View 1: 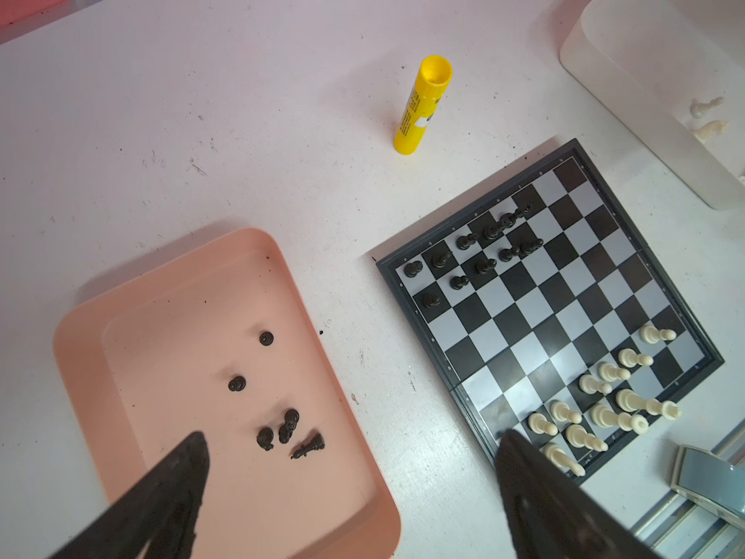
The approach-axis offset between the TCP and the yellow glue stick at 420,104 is 0.230m.
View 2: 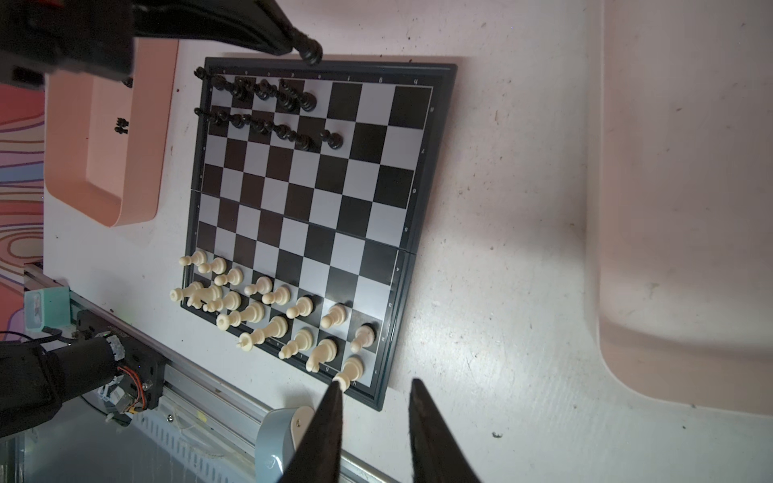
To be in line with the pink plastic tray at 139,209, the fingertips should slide 0.276m to the left.
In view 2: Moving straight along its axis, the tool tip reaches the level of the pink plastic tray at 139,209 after 0.246m.
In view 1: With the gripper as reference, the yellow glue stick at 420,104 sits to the right.
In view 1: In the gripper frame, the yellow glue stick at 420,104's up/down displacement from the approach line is 0.090m up.
